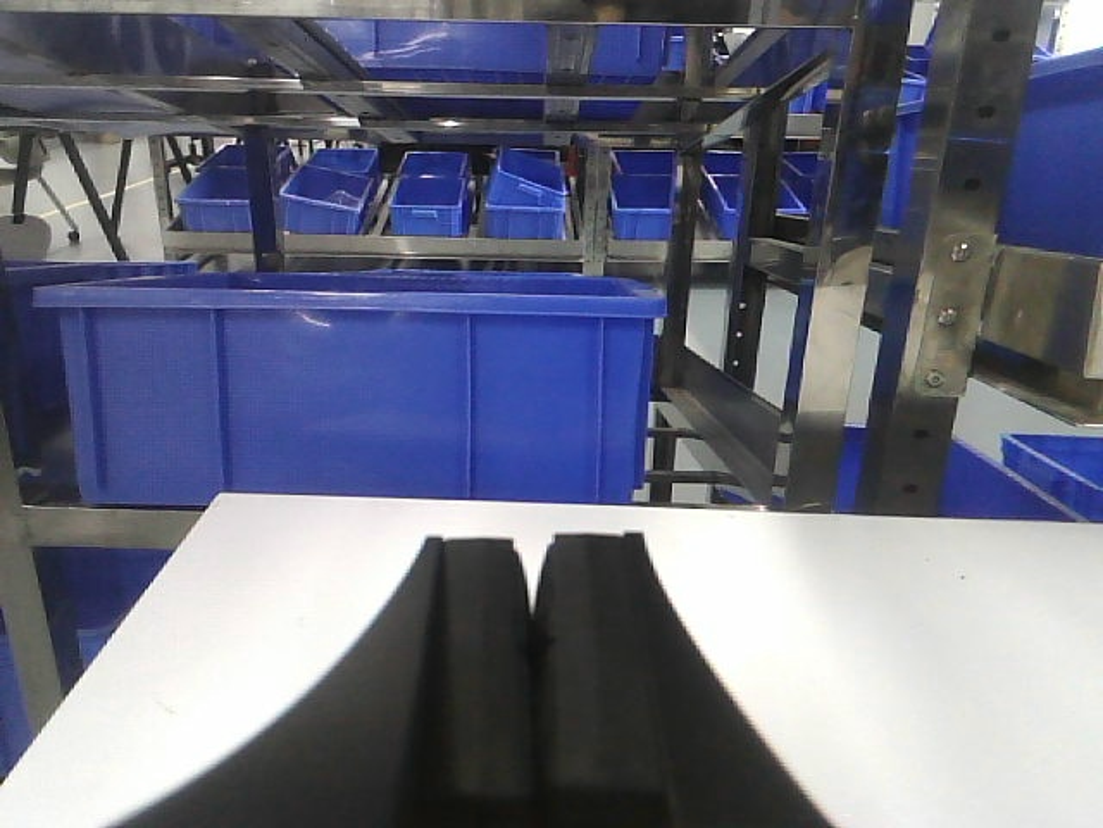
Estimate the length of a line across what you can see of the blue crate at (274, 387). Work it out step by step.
True size ≈ 43.6 cm
Opposite edges: (72, 389), (649, 385)
Apparent size = sqrt((649 - 72)^2 + (389 - 385)^2) = 577 px
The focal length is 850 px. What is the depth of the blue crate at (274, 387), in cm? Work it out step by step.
Depth = focal length * true size / apparent size = 850 * 43.6 / 577 = 64.2 cm
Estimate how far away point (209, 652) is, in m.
0.432
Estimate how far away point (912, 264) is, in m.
0.647
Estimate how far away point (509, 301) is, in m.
0.614
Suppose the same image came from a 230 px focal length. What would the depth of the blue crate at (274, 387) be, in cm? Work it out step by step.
Depth = focal length * true size / apparent size = 230 * 43.6 / 577 = 17.4 cm
